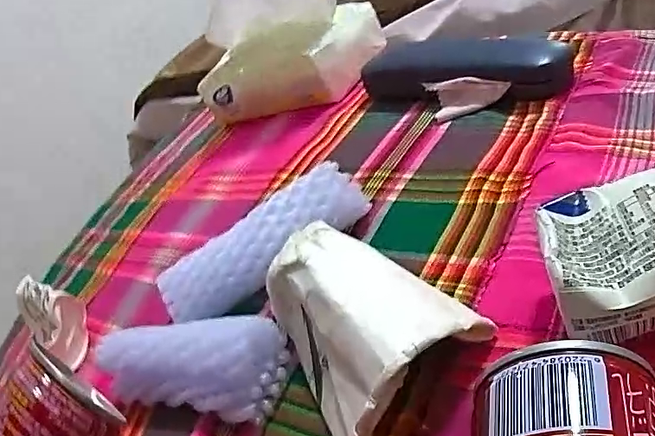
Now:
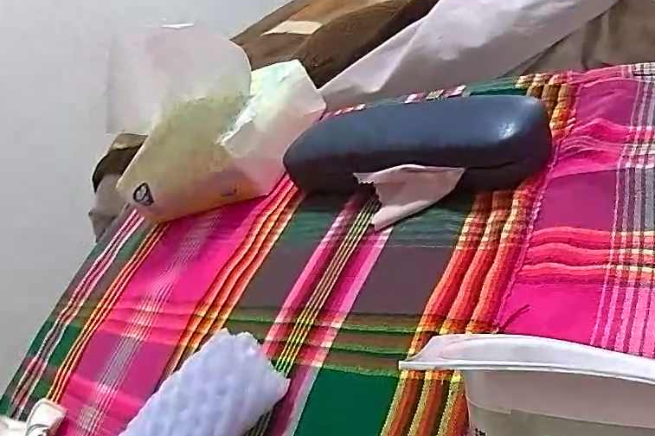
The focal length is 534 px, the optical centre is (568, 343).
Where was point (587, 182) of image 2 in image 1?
[598, 99]
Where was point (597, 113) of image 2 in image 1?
[609, 59]
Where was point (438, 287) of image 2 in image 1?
[487, 154]
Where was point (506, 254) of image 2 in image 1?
[538, 138]
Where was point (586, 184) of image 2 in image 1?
[597, 100]
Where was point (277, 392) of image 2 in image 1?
[363, 207]
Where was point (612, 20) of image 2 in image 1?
[625, 3]
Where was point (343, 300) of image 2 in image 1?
[413, 163]
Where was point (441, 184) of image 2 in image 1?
[492, 93]
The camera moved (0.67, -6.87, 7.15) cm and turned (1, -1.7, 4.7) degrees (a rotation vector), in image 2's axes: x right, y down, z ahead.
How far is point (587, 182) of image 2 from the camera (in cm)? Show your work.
Match in image 1: (598, 99)
Lens distortion: too large to triangulate
Depth by eye ≈ 20.9 cm
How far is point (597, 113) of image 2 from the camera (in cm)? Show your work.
Match in image 1: (609, 59)
Lens distortion: too large to triangulate
Depth by eye ≈ 23.8 cm
